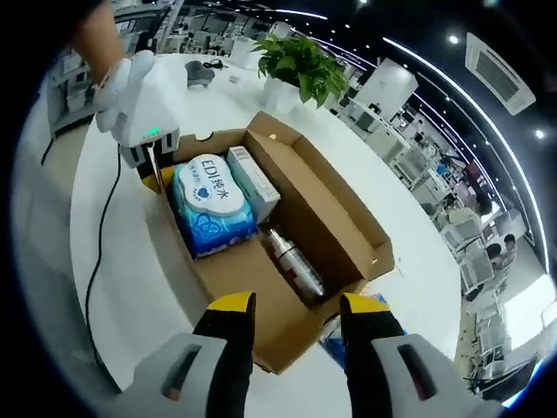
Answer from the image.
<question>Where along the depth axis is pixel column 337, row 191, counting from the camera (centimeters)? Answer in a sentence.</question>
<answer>In this image, the depth of pixel column 337, row 191 is roughly 36 cm.</answer>
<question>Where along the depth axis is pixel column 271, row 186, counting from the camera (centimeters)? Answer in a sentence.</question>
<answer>In this image, the depth of pixel column 271, row 186 is roughly 25 cm.</answer>
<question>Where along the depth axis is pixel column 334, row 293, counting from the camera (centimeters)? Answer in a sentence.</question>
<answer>In this image, the depth of pixel column 334, row 293 is roughly 22 cm.</answer>
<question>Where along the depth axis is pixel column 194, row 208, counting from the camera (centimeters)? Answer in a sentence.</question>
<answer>In this image, the depth of pixel column 194, row 208 is roughly 19 cm.</answer>
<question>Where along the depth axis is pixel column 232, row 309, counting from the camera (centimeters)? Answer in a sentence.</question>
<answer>In this image, the depth of pixel column 232, row 309 is roughly 9 cm.</answer>
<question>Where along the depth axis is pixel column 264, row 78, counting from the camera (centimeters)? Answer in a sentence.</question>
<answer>In this image, the depth of pixel column 264, row 78 is roughly 91 cm.</answer>
